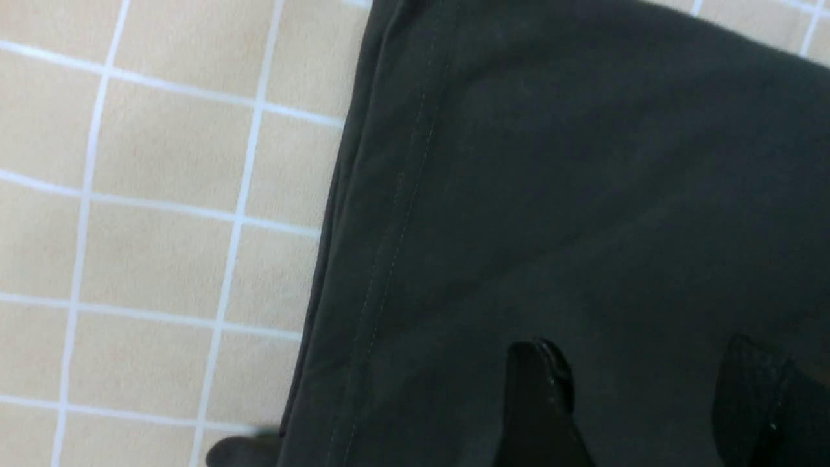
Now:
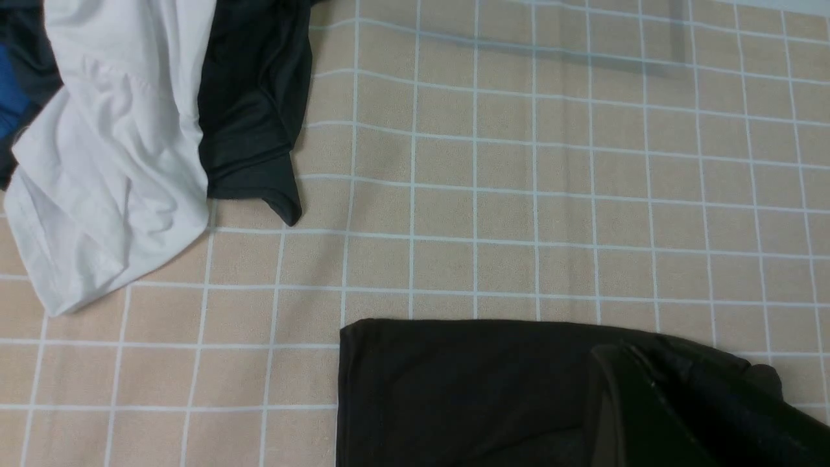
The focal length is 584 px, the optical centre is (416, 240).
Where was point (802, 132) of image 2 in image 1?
out of view
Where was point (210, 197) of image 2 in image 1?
out of view
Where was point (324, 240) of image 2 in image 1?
out of view
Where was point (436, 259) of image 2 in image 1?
out of view
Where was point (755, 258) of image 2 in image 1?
out of view
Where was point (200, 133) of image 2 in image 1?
out of view
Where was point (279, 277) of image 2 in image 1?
out of view
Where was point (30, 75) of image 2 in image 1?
out of view
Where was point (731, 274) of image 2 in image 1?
out of view
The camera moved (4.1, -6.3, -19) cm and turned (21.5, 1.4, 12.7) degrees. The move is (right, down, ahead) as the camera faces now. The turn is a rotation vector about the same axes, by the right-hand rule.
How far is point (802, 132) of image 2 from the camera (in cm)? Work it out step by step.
Match in image 1: out of view, so can't triangulate
Depth by eye: about 50.9 cm
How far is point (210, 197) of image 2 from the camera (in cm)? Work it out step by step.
Match in image 1: out of view, so can't triangulate
Depth by eye: about 40.2 cm
